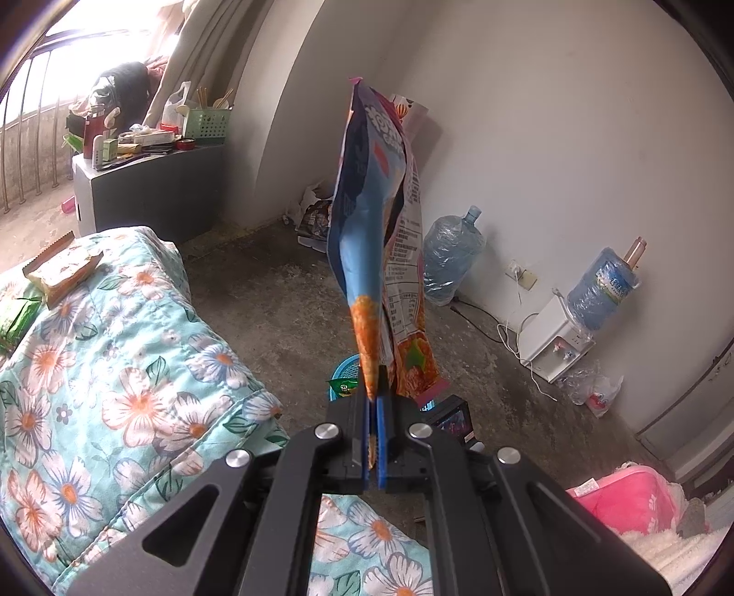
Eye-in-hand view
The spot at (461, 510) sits 4.8 cm from the camera.
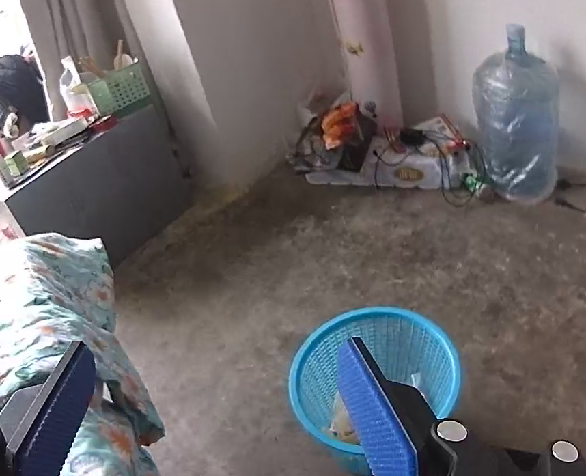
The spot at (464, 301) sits 87.3 cm from the camera.
